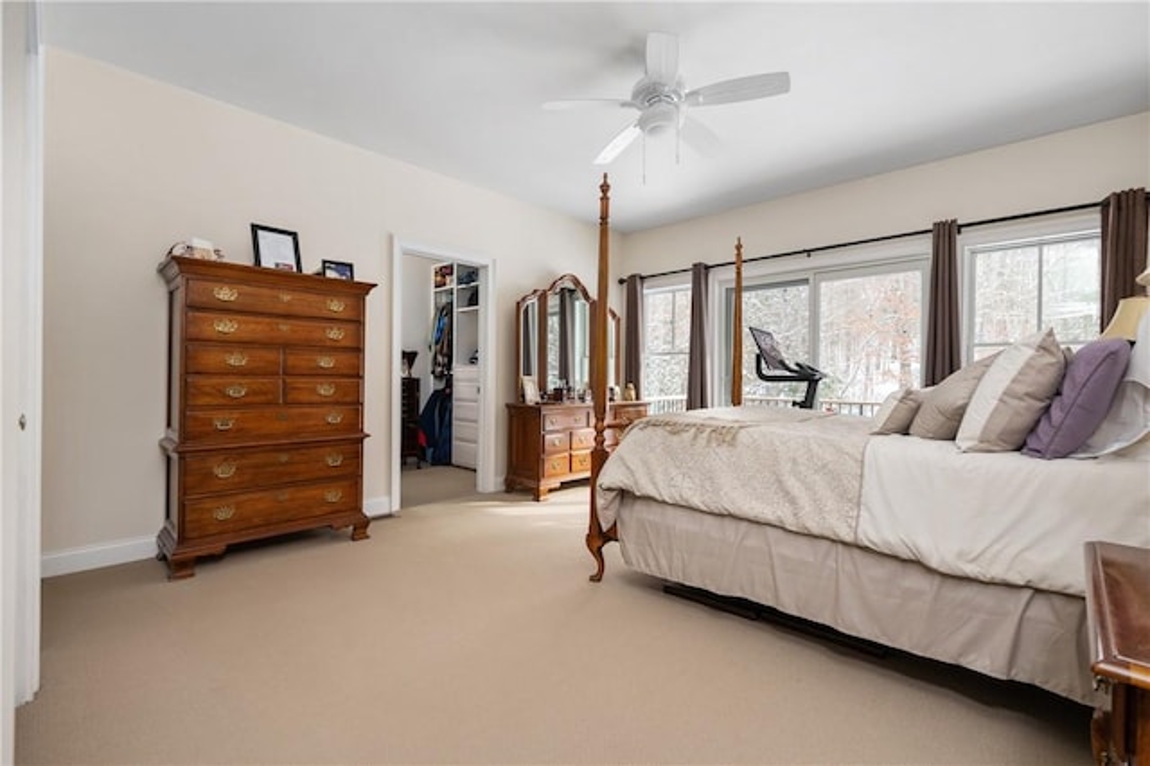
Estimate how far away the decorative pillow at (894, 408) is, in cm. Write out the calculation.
Opposite edges: (909, 388), (884, 435)
True span: about 20.9 cm
Span in pixels = sqrt((909 - 884)^2 + (435 - 388)^2) = 53 px
Focal length: about 550 px
Depth = focal length * true span / span in pixels = 550 * 20.9 / 53 = 216.9 cm
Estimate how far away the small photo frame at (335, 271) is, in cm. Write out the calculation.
Opposite edges: (320, 267), (354, 272)
True span: about 22.9 cm
Span in pixels = sqrt((354 - 320)^2 + (272 - 267)^2) = 34 px
Depth = focal length * true span / span in pixels = 550 * 22.9 / 34 = 370.4 cm
